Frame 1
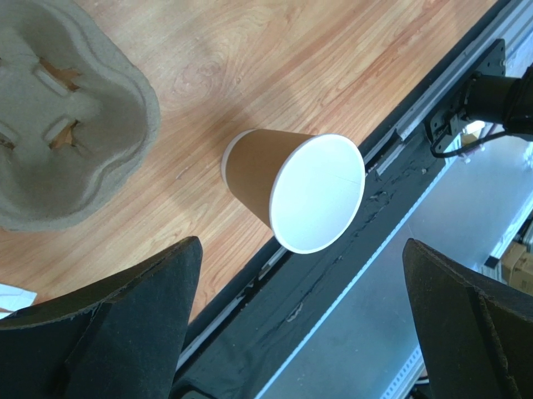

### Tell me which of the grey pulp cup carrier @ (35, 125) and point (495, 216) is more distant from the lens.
point (495, 216)

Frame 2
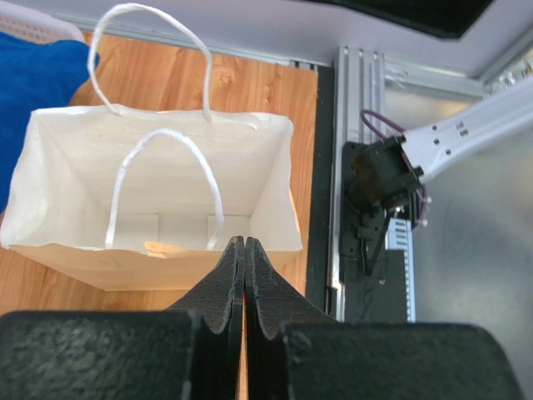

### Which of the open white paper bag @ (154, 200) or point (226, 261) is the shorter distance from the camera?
point (226, 261)

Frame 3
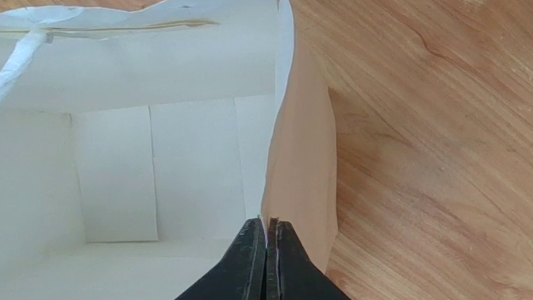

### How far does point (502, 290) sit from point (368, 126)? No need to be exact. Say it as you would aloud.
fifteen centimetres

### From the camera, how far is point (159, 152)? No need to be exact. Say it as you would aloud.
forty centimetres

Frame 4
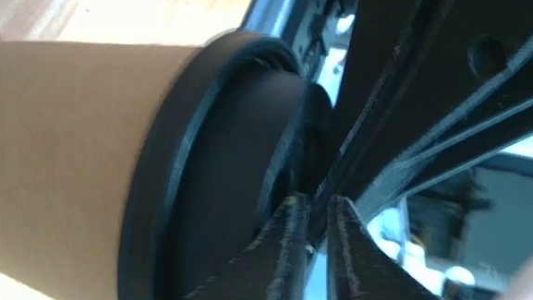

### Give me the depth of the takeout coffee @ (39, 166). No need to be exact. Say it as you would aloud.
fourteen centimetres

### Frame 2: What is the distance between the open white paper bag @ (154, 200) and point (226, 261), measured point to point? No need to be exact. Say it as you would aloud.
thirty-nine centimetres

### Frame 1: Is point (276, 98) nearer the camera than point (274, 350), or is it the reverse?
point (276, 98)

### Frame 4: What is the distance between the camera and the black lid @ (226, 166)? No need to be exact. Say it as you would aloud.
thirteen centimetres

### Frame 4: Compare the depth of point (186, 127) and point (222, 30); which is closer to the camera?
point (186, 127)

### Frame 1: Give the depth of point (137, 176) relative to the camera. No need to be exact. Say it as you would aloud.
twenty-seven centimetres

